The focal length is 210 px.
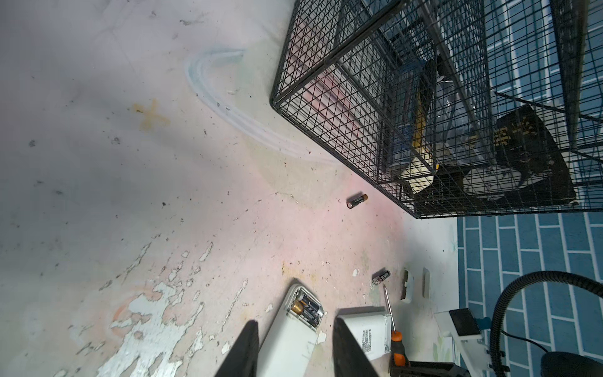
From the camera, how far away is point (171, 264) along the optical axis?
160 mm

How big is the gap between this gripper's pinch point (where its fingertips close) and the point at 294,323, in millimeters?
128

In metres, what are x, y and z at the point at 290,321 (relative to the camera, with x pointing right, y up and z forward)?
(-0.003, -0.105, 0.206)

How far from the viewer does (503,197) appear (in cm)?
35.2

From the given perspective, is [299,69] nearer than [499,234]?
Yes

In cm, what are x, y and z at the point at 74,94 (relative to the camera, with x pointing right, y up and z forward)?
(-13.8, 6.6, 13.4)

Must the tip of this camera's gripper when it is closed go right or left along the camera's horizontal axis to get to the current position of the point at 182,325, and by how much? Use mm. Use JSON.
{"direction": "left", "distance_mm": 83}

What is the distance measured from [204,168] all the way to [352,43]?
0.145 metres

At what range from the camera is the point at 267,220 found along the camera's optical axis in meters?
0.217

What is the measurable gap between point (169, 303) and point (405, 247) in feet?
1.339

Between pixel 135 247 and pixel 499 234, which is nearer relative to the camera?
pixel 135 247

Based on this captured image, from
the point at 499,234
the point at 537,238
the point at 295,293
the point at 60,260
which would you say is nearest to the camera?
the point at 60,260

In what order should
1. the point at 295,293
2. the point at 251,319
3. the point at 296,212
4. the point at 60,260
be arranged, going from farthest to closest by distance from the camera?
the point at 296,212 > the point at 295,293 > the point at 251,319 > the point at 60,260

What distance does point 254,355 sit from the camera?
0.079m

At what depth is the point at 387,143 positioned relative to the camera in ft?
1.227

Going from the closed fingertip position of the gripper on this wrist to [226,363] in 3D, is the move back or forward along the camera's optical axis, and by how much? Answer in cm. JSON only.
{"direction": "back", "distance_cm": 2.5}

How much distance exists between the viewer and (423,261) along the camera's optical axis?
0.474 meters

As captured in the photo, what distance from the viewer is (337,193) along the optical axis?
29.5cm

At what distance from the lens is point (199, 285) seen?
171mm

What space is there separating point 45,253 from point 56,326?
4.0 cm

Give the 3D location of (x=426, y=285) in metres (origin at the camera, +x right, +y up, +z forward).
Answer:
(0.293, -0.164, 0.465)

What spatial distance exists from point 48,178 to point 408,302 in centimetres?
48.8

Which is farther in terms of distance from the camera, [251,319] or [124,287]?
[251,319]

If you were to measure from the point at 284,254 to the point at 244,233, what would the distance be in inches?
2.04

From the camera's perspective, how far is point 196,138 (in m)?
0.179

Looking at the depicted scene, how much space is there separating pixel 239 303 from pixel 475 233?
2.684ft

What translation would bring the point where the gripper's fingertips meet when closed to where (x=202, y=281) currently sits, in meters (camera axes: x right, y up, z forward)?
(-0.073, -0.006, 0.078)
